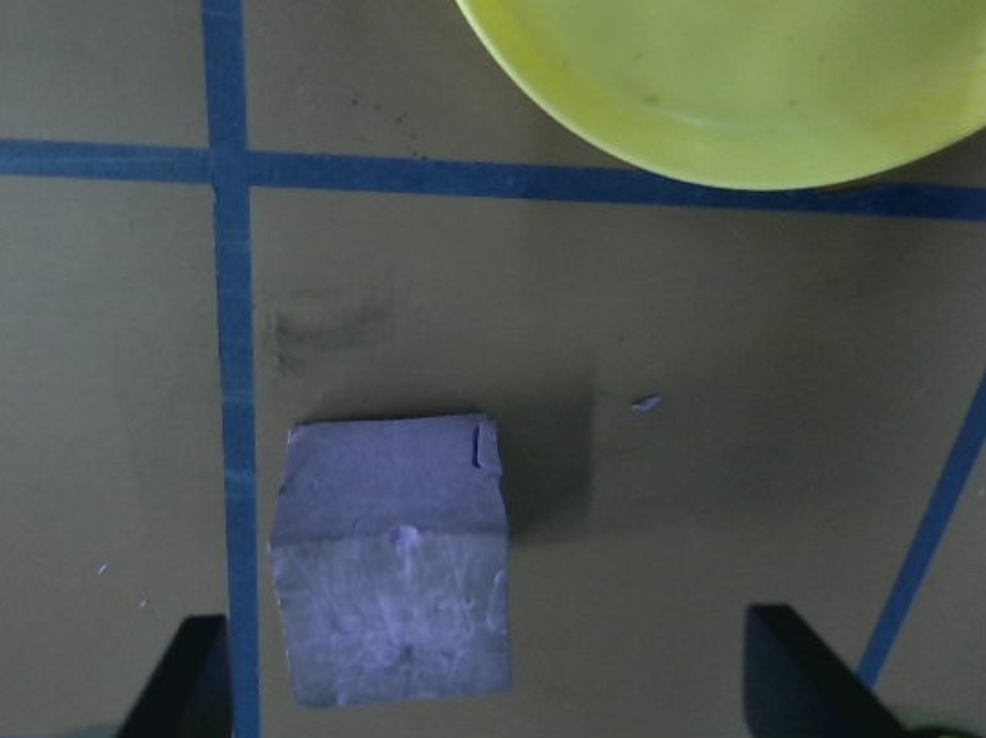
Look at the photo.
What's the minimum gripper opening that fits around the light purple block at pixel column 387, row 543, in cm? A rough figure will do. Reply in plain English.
From the image, the width of the light purple block at pixel column 387, row 543 is estimated at 6 centimeters.
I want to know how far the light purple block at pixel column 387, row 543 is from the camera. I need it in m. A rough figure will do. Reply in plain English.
The camera sees the light purple block at pixel column 387, row 543 at a depth of 0.21 meters.
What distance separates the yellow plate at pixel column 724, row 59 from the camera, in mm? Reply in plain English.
Looking through the camera, the yellow plate at pixel column 724, row 59 is about 212 millimeters away.
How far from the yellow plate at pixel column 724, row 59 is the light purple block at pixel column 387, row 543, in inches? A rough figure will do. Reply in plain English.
Measured point to point, the light purple block at pixel column 387, row 543 and the yellow plate at pixel column 724, row 59 are 6 inches apart.
